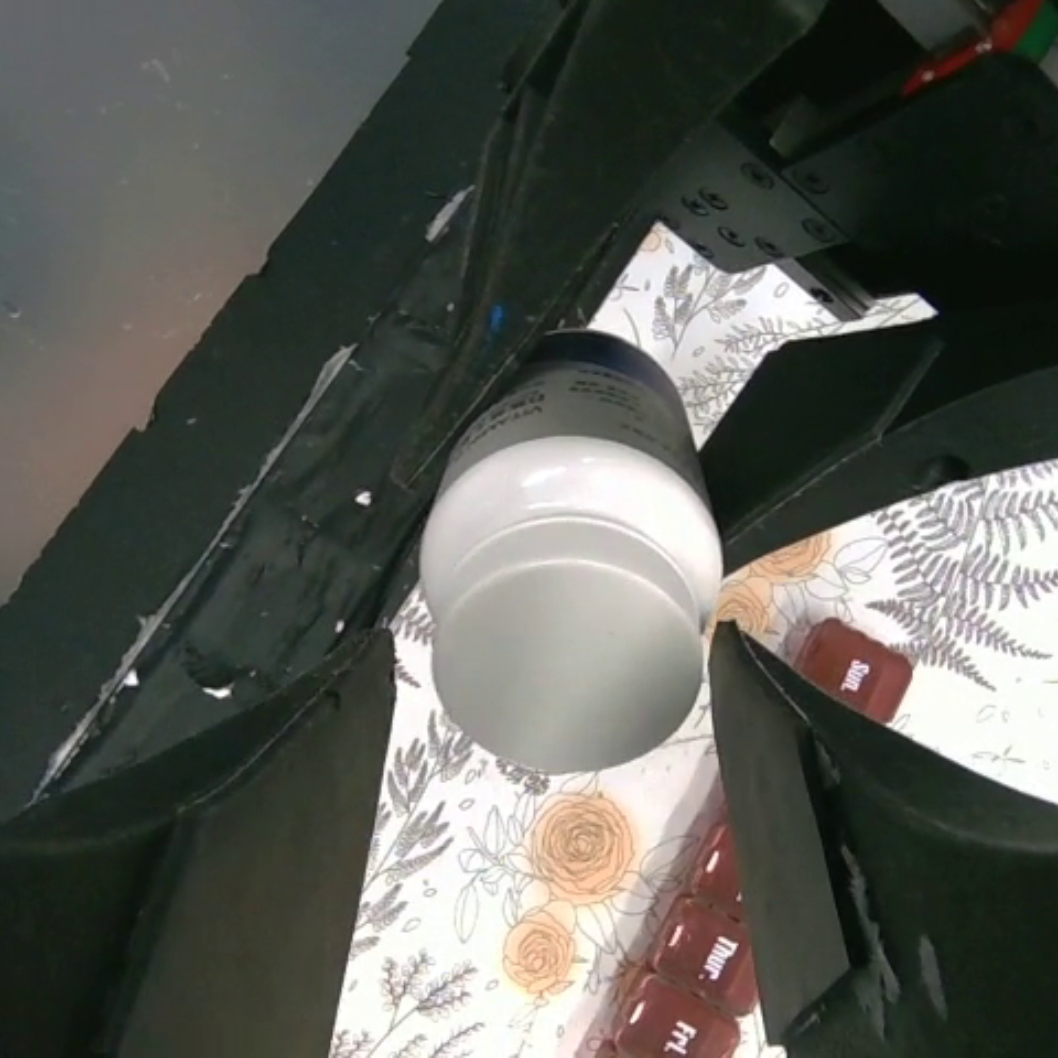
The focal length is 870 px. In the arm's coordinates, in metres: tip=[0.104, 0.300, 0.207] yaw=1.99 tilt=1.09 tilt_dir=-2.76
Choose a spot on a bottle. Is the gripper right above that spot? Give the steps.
Bottle: pixel (571, 545)
Where the gripper would land: (552, 649)
Offset right in the picture ≈ 0.000 m
Offset up in the picture ≈ 0.011 m
Picture right, in the arm's axes = (cos(yaw), sin(yaw)) = (cos(1.99), sin(1.99)) = (-0.407, 0.913)
Picture up, in the arm's axes = (-sin(yaw), cos(yaw)) = (-0.913, -0.407)
Move = offset right * picture right + offset up * picture up = 0.000 * (-0.407, 0.913) + 0.011 * (-0.913, -0.407) = (-0.010, -0.004) m
Target = tip + move = (0.104, 0.300) + (-0.010, -0.004) = (0.094, 0.296) m
Distance to move = sqrt((-0.010)^2 + (-0.004)^2) = 0.011 m
Lined up (within 0.02 m)? 0.011 < 0.02, so yes
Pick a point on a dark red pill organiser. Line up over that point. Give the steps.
Dark red pill organiser: pixel (688, 997)
Where the gripper would land: (552, 649)
Offset right in the picture ≈ 0.057 m
Offset up in the picture ≈ -0.105 m
Picture right, in the arm's axes = (cos(yaw), sin(yaw)) = (cos(1.99), sin(1.99)) = (-0.407, 0.913)
Picture up, in the arm's axes = (-sin(yaw), cos(yaw)) = (-0.913, -0.407)
Move = offset right * picture right + offset up * picture up = 0.057 * (-0.407, 0.913) + (-0.105) * (-0.913, -0.407) = (0.073, 0.095) m
Target = tip + move = (0.104, 0.300) + (0.073, 0.095) = (0.177, 0.395) m
Distance to move = sqrt(0.073^2 + 0.095^2) = 0.120 m
Lined up already (within 0.02 m)? 0.120 >= 0.02, so no
